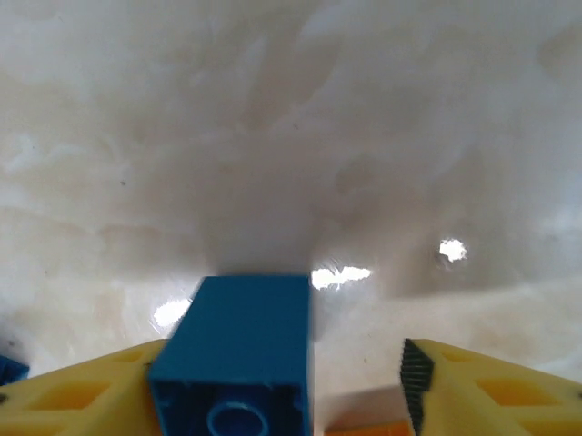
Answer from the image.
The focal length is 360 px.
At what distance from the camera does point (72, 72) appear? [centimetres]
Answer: 8.9
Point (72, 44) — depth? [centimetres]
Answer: 8.7
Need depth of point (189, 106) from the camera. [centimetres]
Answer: 9.1
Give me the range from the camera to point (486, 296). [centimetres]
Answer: 10.5
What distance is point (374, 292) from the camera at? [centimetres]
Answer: 10.7
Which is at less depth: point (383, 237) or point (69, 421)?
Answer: point (69, 421)
